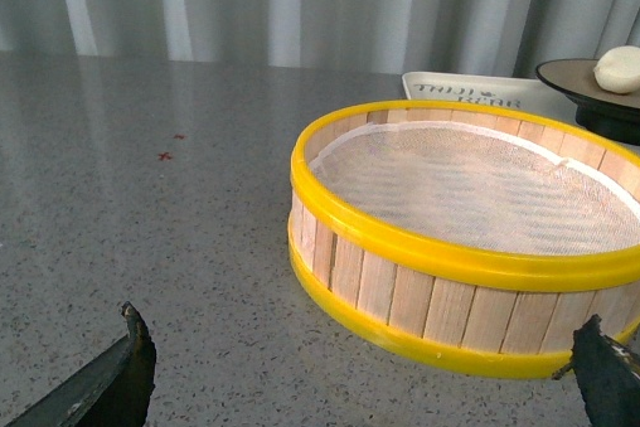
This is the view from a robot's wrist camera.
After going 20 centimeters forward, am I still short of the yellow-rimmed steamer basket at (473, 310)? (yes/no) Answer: No
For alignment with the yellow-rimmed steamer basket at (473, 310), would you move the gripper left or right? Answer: Right
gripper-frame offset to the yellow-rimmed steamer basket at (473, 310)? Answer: 6.0 centimeters to the right, 6.7 centimeters down, 9.6 centimeters forward
